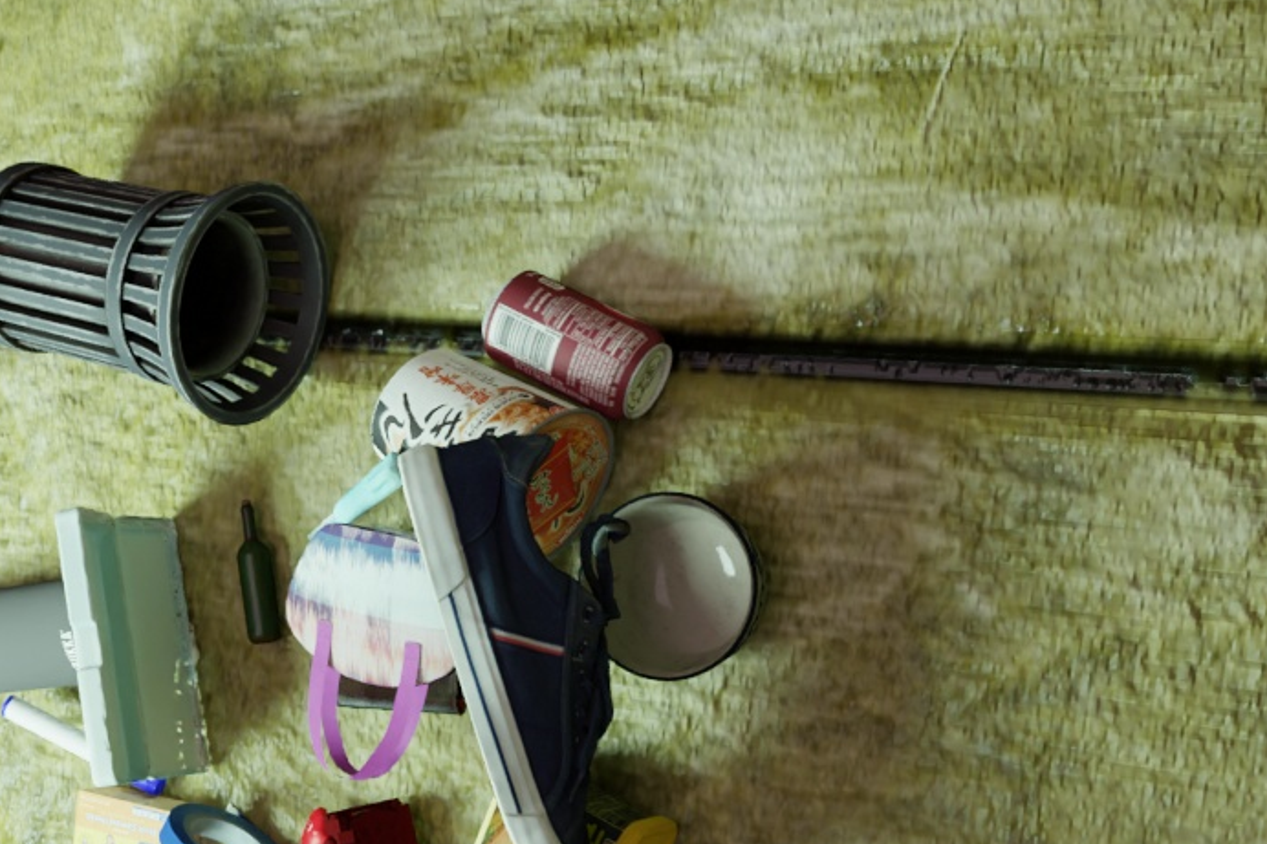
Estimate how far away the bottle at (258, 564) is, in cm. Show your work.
Opposite edges: (248, 500), (265, 644)
True span parallel to the image plane ≈ 10.6 cm
Apparent span = √((265 − 248)² + (644 − 500)²) = 145 px
Focal length ≈ 1680 px
Distance = focal length × true span / apparent span = 1680 × 10.6 / 145 = 122.8 cm
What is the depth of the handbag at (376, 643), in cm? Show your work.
Opposite edges: (334, 521), (384, 774)
True span parallel to the image plane ≈ 17.3 cm
Apparent span = √((384 − 334)² + (774 − 521)²) = 258 px
Distance = focal length × true span / apparent span = 1680 × 17.3 / 258 = 112.7 cm
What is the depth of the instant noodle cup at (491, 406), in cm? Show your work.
Opposite edges: (390, 378), (597, 504)
True span parallel to the image plane ≈ 15.7 cm
Apparent span = √((597 − 390)² + (504 − 378)²) = 242 px
Distance = focal length × true span / apparent span = 1680 × 15.7 / 242 = 109.0 cm
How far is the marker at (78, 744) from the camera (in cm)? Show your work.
Opposite edges: (2, 703), (166, 792)
True span parallel to the image plane ≈ 14.4 cm
Apparent span = √((166 − 2)² + (792 − 703)²) = 187 px
Distance = focal length × true span / apparent span = 1680 × 14.4 / 187 = 129.4 cm
